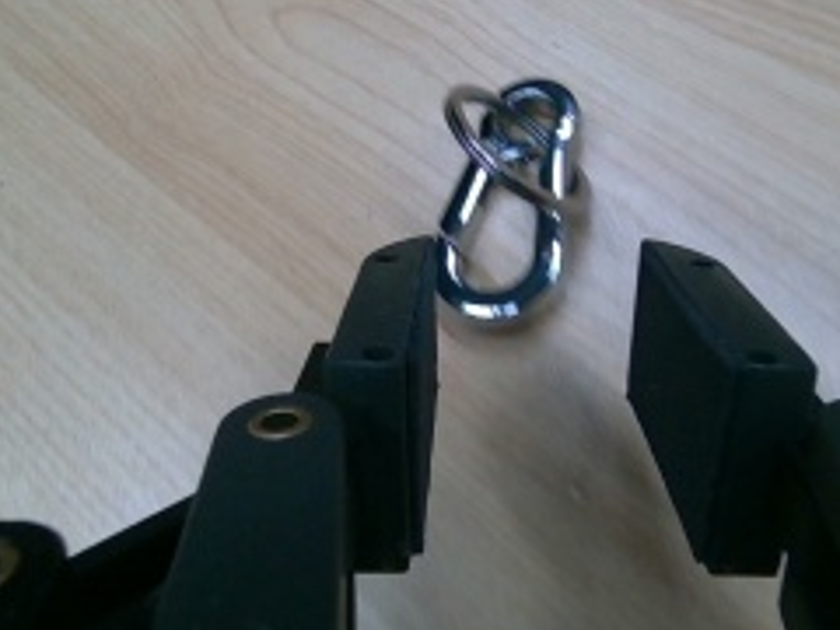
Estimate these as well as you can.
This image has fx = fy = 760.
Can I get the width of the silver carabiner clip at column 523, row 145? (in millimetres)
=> 24 millimetres
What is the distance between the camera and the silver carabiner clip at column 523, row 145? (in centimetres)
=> 13.9 centimetres
